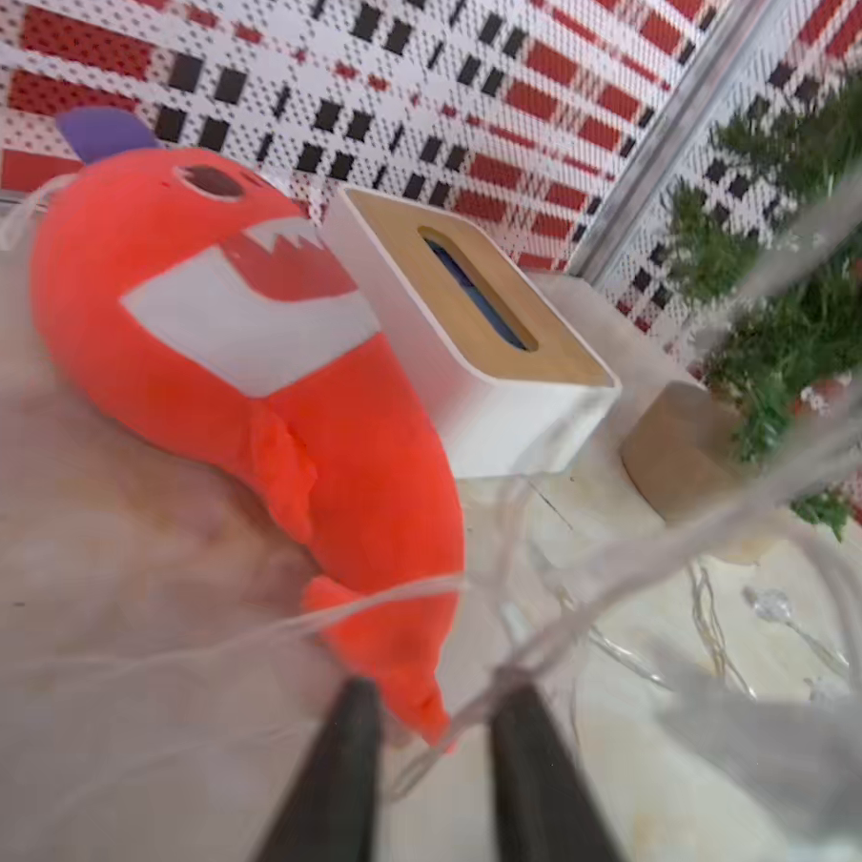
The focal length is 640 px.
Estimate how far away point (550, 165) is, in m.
0.657
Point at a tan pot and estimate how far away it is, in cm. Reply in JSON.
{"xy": [679, 450], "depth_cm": 39.4}
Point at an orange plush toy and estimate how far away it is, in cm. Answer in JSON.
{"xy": [202, 315], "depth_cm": 19.8}
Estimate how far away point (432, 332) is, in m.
0.306
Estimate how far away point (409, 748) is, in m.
0.205
